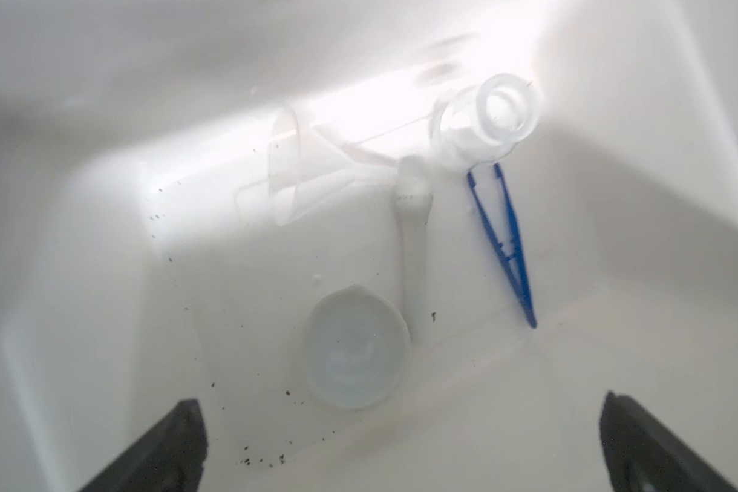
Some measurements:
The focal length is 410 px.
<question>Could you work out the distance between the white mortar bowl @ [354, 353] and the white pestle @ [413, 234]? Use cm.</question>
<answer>8.0</answer>
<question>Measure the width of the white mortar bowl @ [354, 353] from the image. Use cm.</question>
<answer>6.8</answer>
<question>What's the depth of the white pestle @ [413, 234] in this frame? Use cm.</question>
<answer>27.3</answer>
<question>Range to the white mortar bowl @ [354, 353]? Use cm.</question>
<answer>25.9</answer>
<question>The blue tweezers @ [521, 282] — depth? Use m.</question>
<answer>0.283</answer>
